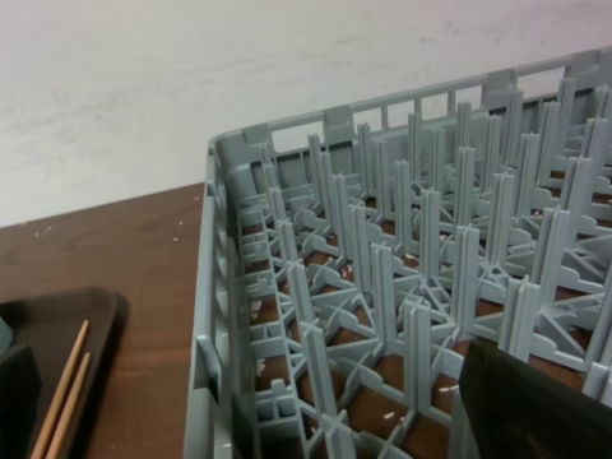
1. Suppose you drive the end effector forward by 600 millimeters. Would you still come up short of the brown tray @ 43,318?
No.
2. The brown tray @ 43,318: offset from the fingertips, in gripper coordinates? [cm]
left 20.6, then down 17.9, then forward 25.9
